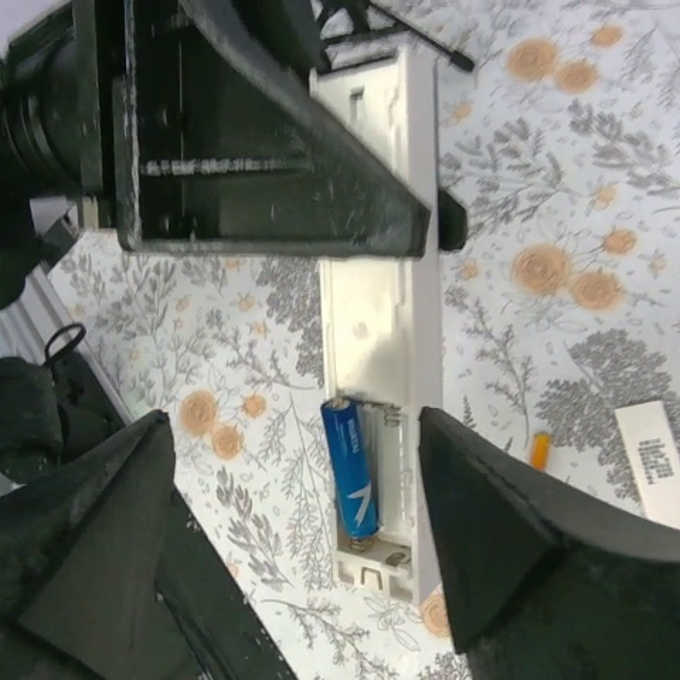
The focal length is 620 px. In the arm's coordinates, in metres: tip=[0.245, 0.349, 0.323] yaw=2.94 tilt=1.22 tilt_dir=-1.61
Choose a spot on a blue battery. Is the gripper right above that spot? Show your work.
Blue battery: pixel (340, 410)
Going straight down, the gripper lands at: (336, 438)
Gap right in the image ≈ 0.003 m
Gap up in the image ≈ 0.007 m
Image right, in the arm's axes = (cos(yaw), sin(yaw)) = (cos(2.94), sin(2.94)) = (-0.980, 0.200)
Image up, in the arm's axes = (-sin(yaw), cos(yaw)) = (-0.200, -0.980)
Move = gap right · image right + gap up · image up = 0.003 · (-0.980, 0.200) + 0.007 · (-0.200, -0.980) = (-0.004, -0.006) m
New position = tip + move = (0.245, 0.349) + (-0.004, -0.006) = (0.241, 0.343) m
Length of the move = √((-0.004)² + (-0.006)²) = 0.007 m
Lined up (within 0.02 m)? 0.007 < 0.02, so yes
